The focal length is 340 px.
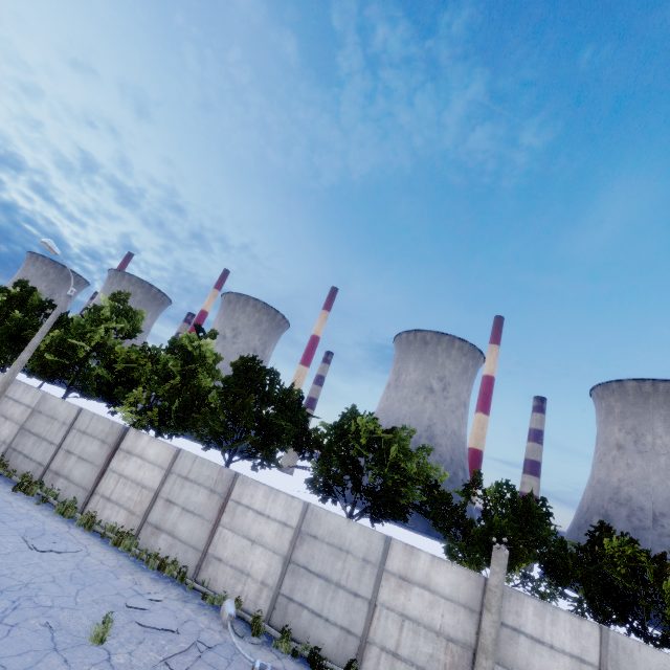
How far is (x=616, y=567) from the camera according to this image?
11.6 metres

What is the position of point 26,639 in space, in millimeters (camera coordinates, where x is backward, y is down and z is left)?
(-6793, 6167, 6252)

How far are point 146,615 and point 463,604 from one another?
885 cm

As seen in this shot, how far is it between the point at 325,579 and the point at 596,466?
88.9 m

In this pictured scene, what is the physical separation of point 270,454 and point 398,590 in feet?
40.6

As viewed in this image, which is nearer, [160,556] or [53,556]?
[53,556]

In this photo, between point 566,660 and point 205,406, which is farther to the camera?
point 205,406

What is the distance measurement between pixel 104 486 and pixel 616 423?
308 ft

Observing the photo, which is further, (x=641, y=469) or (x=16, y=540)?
(x=641, y=469)

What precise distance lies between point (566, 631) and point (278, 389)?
1531cm

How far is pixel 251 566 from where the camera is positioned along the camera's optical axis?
11516mm

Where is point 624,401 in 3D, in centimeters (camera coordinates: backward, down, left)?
(-7350, 1459, -6351)

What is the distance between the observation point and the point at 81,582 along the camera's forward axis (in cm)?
933

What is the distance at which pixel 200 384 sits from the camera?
19562 mm

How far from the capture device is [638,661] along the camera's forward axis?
853 centimetres

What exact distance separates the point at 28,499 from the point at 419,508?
17036 mm

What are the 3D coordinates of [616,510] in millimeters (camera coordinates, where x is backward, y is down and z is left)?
(-64625, 33827, -54224)

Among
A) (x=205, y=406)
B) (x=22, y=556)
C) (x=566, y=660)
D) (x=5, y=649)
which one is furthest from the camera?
(x=205, y=406)

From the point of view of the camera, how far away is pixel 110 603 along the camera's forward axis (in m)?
8.70

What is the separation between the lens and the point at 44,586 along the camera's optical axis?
28.2 ft

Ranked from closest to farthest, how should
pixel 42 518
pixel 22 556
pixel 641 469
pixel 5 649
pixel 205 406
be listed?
pixel 5 649, pixel 22 556, pixel 42 518, pixel 205 406, pixel 641 469

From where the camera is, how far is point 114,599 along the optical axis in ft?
30.0

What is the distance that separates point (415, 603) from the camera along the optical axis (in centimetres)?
1008
